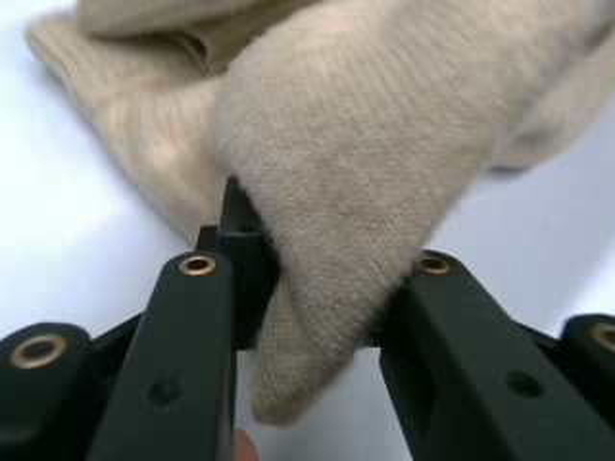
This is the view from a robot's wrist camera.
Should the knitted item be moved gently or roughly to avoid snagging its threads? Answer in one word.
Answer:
Gently
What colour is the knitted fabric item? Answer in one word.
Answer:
Beige
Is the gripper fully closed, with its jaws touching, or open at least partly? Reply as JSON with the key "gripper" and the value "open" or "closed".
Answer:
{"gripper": "open"}
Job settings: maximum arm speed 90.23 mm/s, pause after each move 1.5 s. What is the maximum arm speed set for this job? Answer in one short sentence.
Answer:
The maximum arm speed is 90.23 mm/s.
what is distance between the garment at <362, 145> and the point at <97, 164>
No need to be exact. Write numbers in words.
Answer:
Nine centimetres.
